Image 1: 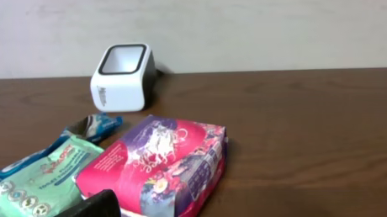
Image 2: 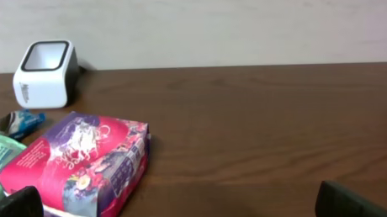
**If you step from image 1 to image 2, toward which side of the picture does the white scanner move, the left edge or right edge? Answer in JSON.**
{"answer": "left edge"}

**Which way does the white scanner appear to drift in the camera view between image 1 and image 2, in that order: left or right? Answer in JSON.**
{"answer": "left"}

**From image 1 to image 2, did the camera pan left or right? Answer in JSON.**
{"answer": "right"}

